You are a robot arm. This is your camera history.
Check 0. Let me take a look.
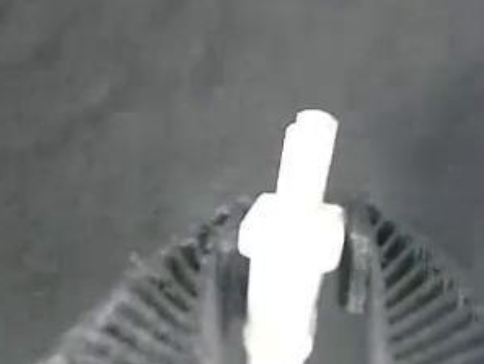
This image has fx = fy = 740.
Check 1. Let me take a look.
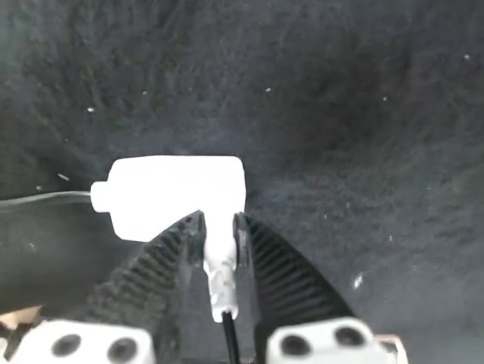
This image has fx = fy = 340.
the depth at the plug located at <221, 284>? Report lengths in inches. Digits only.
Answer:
4.5
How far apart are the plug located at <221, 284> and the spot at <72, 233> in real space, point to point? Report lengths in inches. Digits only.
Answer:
3.0
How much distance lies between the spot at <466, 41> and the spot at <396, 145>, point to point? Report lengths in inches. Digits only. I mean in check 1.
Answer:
1.5
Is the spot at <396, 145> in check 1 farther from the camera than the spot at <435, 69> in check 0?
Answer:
nope
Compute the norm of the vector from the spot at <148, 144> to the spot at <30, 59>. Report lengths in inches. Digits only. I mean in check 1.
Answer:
1.7
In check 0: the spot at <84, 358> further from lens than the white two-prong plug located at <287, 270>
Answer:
nope
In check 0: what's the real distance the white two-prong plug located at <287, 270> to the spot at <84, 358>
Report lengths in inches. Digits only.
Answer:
1.4
